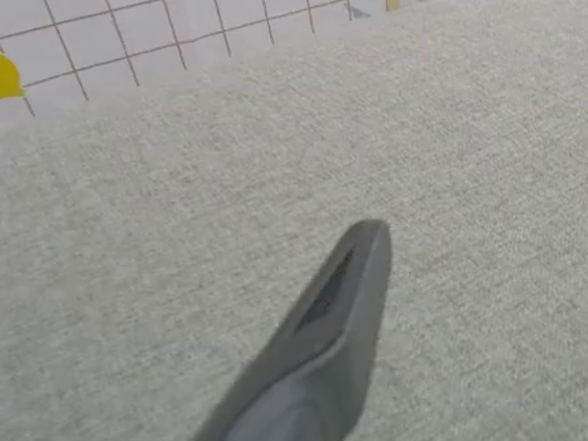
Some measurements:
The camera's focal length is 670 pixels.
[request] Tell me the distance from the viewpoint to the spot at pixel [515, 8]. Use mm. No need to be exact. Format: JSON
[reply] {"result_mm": 242}
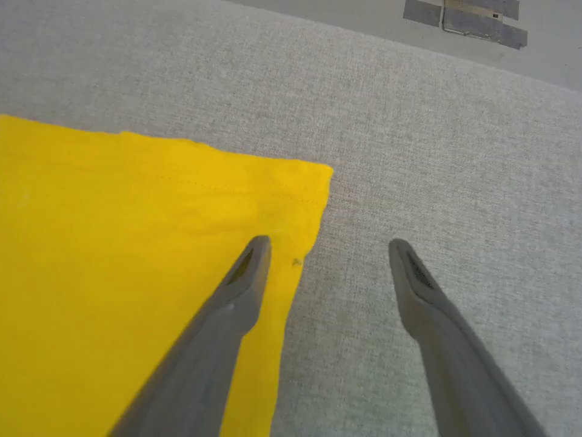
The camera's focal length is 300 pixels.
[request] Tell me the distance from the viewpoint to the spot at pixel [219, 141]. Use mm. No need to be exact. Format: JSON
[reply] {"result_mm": 141}
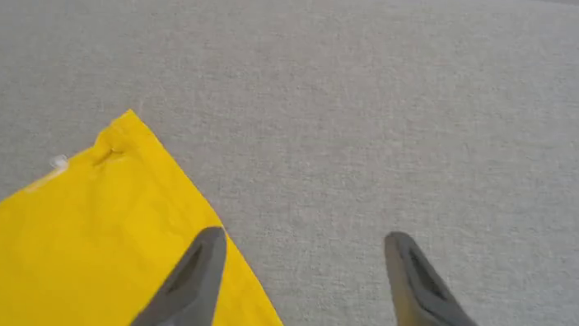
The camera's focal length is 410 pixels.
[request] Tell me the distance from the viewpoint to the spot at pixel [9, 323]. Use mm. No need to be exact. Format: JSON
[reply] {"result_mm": 206}
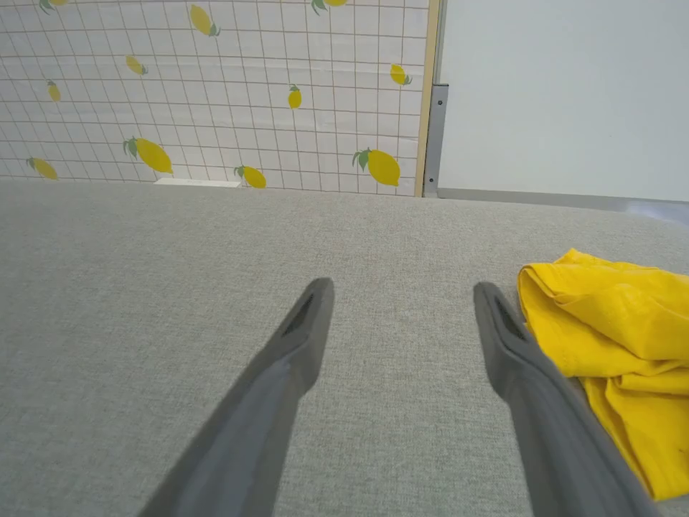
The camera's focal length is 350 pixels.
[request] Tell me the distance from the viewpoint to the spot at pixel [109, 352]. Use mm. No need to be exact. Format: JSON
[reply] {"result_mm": 214}
